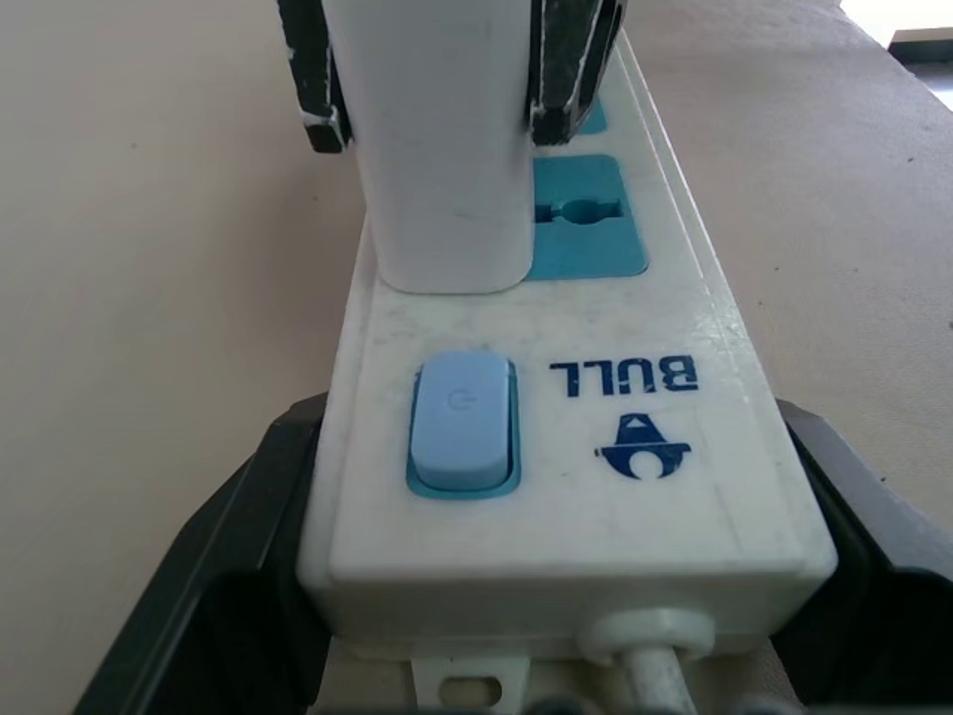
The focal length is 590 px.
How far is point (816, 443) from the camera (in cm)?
7.6
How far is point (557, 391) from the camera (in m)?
0.073
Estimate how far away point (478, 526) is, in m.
0.063
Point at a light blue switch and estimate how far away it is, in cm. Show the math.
Location: (462, 413)
Opposite edges: (414, 420), (508, 420)
Size in pixels = 508 − 414 = 94 px
Physical size ≈ 1.1 cm
Depth = focal length × physical size / size in pixels = 590 × 1.1 / 94 = 6.9 cm
